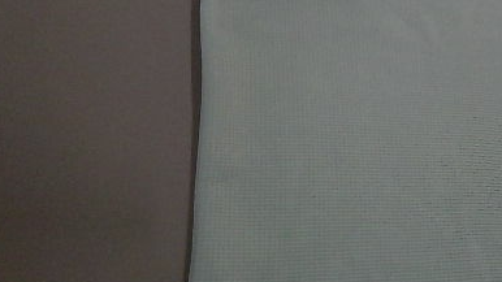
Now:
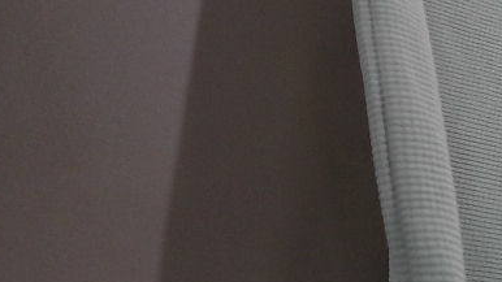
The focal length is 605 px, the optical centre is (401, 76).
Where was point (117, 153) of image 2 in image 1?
out of view
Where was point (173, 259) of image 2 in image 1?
out of view
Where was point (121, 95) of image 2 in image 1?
out of view
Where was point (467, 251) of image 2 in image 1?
out of view
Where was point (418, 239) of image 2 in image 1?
out of view
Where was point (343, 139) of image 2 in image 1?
out of view
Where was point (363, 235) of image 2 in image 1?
out of view
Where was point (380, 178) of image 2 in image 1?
out of view
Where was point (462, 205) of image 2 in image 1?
out of view
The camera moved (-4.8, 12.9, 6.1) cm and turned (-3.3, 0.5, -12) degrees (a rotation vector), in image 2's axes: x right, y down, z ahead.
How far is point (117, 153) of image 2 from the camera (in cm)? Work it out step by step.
Match in image 1: out of view, so can't triangulate
Estimated depth ≈ 19.3 cm
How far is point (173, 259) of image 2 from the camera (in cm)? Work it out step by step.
Match in image 1: out of view, so can't triangulate
Estimated depth ≈ 19.5 cm
